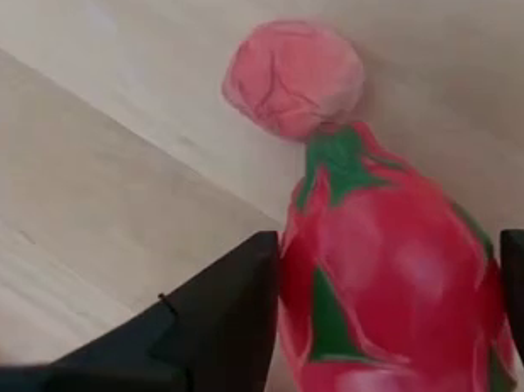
Q: When a scanner sweeps this picture from top to bottom, does it reach the pink ball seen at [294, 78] earlier than the red fruit seen at [395, 336]?
A: Yes
Q: If the robot clears objects from right to left in the image, which does it pick first, the pink ball or the red fruit seen at [395, 336]?
A: The red fruit
Q: Were the wrist camera rolled upside down about its lens axis, would the pink ball show up to the right or left of the red fruit seen at [395, 336]?
A: Right
